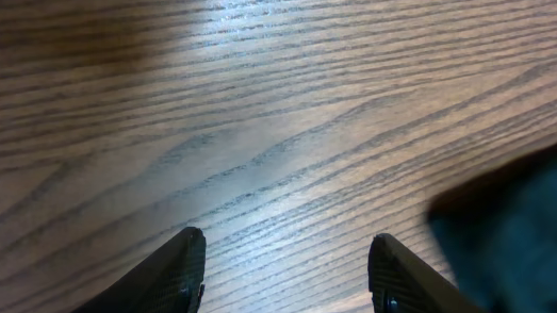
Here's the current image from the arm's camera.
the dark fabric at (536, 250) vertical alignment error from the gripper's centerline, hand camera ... 0.092 metres down.
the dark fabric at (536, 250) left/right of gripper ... Right.
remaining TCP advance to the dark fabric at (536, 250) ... 0.086 metres.
